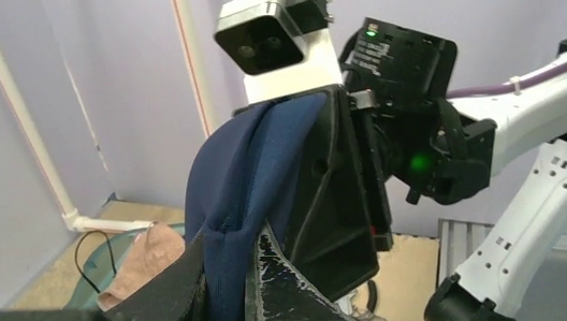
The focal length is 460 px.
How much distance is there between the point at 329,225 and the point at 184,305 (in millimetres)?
154

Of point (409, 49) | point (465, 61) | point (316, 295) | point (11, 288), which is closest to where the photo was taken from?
point (316, 295)

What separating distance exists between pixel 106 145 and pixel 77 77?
0.164 metres

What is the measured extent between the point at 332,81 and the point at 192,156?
2.405 ft

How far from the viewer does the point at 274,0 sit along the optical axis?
23.9 cm

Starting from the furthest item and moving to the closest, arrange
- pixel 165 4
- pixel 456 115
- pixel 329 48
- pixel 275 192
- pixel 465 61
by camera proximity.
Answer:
pixel 165 4 → pixel 465 61 → pixel 456 115 → pixel 329 48 → pixel 275 192

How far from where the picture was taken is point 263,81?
266mm

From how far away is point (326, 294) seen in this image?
228 millimetres

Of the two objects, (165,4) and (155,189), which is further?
(155,189)

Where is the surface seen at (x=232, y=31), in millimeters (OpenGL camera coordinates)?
(-28, 70, -248)

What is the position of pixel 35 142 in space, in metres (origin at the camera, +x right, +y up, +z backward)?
(-0.468, 0.034, -0.847)

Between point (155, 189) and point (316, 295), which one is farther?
point (155, 189)

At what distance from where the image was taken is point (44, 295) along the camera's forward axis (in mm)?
817

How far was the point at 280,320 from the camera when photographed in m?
0.076

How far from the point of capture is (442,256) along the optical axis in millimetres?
780

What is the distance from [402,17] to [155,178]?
0.630m

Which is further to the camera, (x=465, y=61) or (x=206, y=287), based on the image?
(x=465, y=61)

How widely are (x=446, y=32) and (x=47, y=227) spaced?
811 mm

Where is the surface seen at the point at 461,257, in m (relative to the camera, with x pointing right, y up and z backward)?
(0.291, -0.159, -0.774)

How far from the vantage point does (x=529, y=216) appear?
1.647 feet

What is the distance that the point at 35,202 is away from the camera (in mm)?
876

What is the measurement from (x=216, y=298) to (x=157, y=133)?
89.0 centimetres

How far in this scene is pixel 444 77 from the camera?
0.326 m
